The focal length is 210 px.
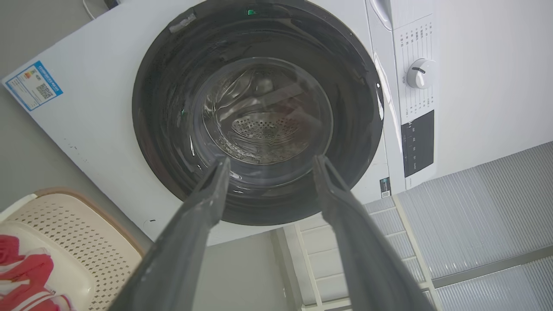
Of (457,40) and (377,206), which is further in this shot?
(377,206)

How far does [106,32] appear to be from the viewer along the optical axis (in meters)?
0.358

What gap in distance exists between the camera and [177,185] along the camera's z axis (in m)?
0.482

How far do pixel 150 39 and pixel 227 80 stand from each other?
15.0cm

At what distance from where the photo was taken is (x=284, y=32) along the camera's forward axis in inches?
13.73

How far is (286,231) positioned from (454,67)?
6.364 feet

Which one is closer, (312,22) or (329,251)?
(312,22)

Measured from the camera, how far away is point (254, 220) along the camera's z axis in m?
0.540

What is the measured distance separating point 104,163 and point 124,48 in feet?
0.920

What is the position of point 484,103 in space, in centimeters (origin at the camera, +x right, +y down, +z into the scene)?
(51.7, -11.6, 49.9)

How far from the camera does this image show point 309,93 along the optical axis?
1.454 feet

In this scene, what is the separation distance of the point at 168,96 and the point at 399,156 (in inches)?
20.69

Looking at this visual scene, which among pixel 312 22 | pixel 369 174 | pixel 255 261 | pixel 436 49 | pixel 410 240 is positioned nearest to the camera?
pixel 312 22

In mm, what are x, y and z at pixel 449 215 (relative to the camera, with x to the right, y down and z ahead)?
(1451, 543, 1715)

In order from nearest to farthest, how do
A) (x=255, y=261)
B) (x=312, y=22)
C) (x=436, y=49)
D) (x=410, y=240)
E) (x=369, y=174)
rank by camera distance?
1. (x=312, y=22)
2. (x=436, y=49)
3. (x=369, y=174)
4. (x=255, y=261)
5. (x=410, y=240)

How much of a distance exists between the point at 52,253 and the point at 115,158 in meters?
0.223

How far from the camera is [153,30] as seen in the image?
0.357 metres

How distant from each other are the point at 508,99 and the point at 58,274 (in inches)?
43.22

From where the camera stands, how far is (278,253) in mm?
1785

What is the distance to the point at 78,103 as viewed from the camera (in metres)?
0.420

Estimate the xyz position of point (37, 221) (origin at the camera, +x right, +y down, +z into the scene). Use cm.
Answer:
(-46.0, 13.8, 38.6)

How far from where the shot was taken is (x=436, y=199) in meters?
1.750

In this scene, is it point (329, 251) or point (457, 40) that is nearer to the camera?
point (457, 40)
